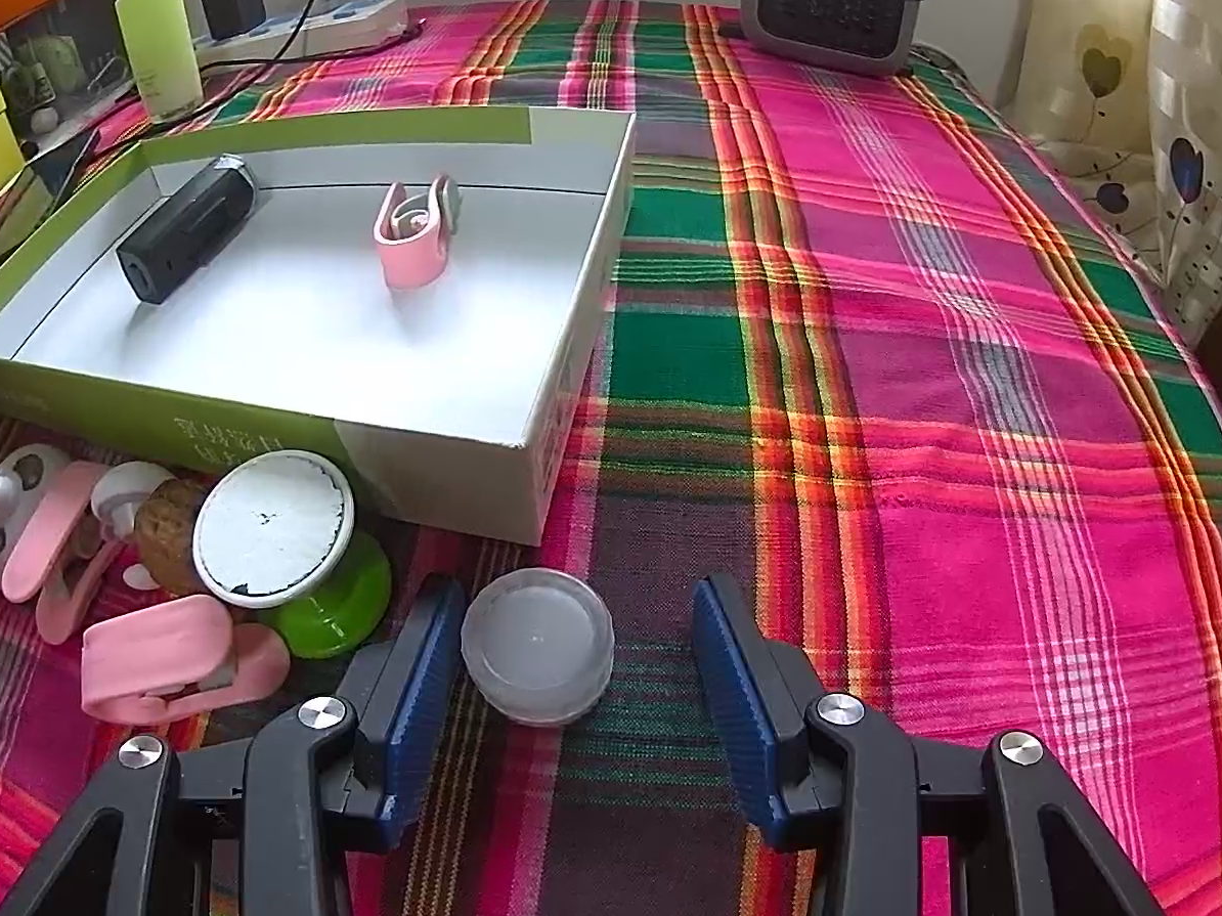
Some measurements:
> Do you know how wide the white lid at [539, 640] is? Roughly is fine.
27 millimetres
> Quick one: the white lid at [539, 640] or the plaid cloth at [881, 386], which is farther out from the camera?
the plaid cloth
